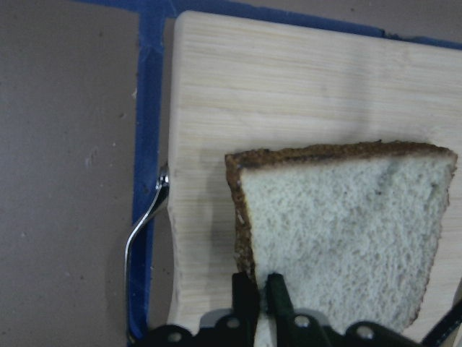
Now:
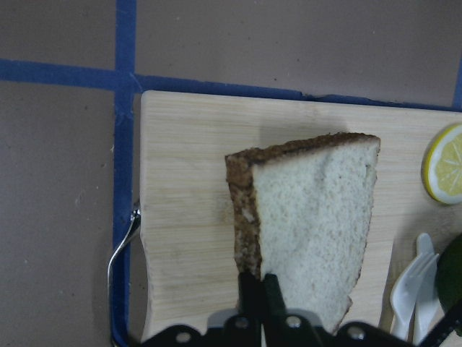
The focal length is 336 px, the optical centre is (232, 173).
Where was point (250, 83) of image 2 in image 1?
[320, 13]
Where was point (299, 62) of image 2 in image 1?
out of view
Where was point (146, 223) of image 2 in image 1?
[176, 193]
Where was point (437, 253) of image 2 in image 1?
out of view
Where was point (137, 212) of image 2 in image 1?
[165, 178]
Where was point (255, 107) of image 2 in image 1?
[328, 43]
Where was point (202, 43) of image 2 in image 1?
out of view
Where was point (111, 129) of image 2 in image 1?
[134, 66]
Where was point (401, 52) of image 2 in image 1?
out of view
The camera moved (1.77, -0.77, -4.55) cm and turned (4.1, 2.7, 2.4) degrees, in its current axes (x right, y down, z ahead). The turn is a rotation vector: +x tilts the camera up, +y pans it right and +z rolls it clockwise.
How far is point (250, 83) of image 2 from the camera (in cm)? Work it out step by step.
Same point in image 1: (320, 13)
Lens distortion: small
Corrected for the turn = (320, 13) rotated by (-4.1, -2.7, -2.4) degrees = (295, 40)
Disparity in x = 295 - 250 = 45 px
Pixels from centre = 295 - 232 = 63 px
Depth = (focal length × move right - pixels from centre × move ahead) / disparity = (336 × 1.77 - 63 × (-4.55)) / 45 = (594.72 - (-286.65)) / 45 = 881.37 / 45 = 19.6 cm
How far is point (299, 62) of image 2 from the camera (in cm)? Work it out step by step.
Same point in image 1: out of view, so can't triangulate
Depth by eye ≈ 20.4 cm
